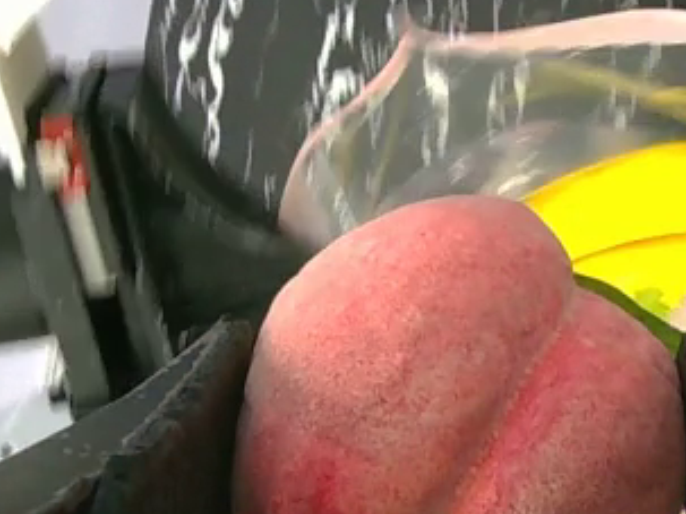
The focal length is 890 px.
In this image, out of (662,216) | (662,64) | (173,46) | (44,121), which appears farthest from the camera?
(173,46)

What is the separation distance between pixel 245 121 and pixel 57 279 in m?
0.415

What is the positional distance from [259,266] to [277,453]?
16.6 centimetres

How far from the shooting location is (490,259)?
124 mm

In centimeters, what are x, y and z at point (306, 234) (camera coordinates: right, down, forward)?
(-1.1, -0.8, 30.1)

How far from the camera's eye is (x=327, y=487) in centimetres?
11.5

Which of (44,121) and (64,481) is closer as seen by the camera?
(64,481)

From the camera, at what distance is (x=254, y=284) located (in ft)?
0.941

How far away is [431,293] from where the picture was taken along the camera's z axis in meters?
0.121

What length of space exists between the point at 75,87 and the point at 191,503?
0.172 m

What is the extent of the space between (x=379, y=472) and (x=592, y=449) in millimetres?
28

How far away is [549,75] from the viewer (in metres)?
0.456

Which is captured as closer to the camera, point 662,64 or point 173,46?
point 662,64

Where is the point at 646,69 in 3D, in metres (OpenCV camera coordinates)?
(0.147, -0.092, 0.413)

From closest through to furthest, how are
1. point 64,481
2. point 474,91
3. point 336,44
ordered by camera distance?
point 64,481, point 474,91, point 336,44

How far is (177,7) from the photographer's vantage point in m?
0.714

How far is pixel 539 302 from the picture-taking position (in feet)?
0.406

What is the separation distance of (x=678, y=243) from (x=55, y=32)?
0.599 metres

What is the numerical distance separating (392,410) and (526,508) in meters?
0.021

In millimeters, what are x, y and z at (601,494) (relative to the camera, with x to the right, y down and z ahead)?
(34, 31, 114)

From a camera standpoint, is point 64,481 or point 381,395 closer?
point 64,481

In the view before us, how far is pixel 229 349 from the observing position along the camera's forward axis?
137 millimetres

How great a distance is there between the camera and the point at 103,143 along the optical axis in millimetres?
250
